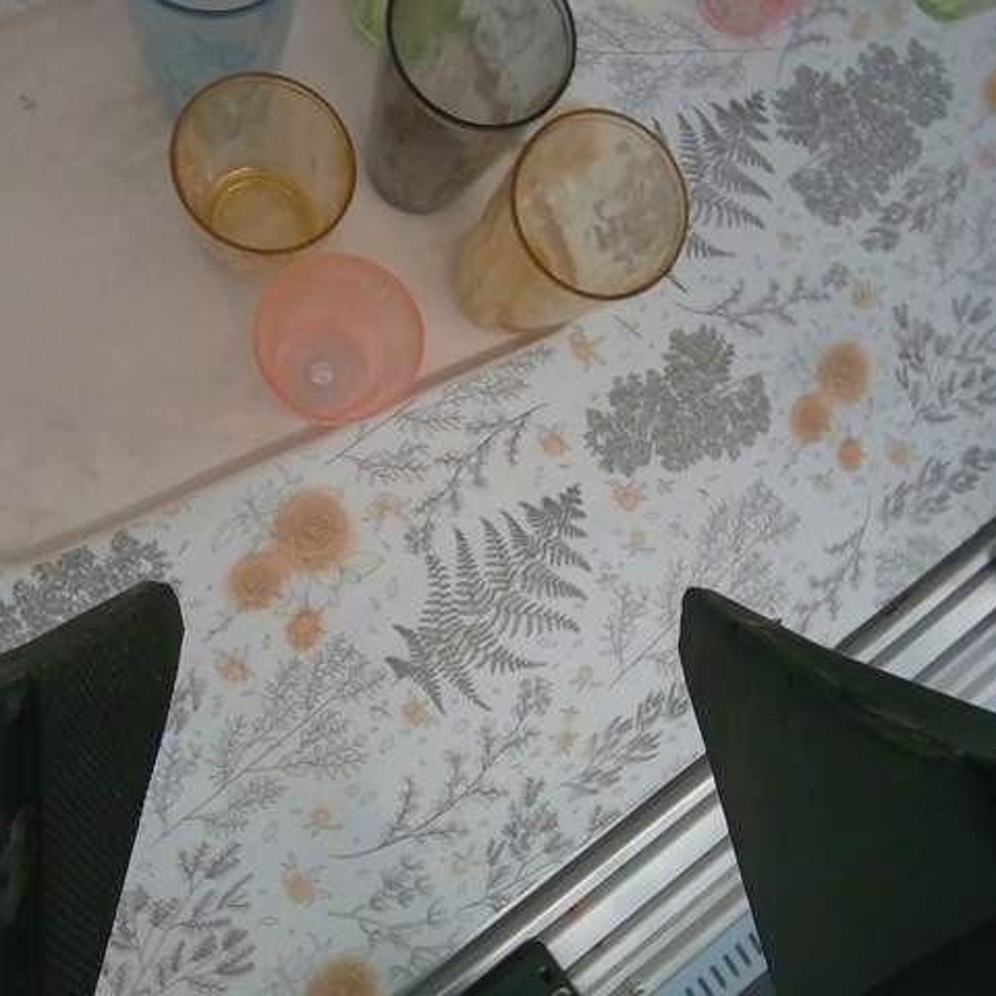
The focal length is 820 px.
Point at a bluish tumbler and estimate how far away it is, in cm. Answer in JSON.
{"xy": [200, 42], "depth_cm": 33.5}
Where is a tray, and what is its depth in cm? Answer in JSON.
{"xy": [50, 337], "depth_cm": 43.1}
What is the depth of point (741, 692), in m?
0.118
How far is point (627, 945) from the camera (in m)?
0.503
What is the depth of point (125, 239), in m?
0.440
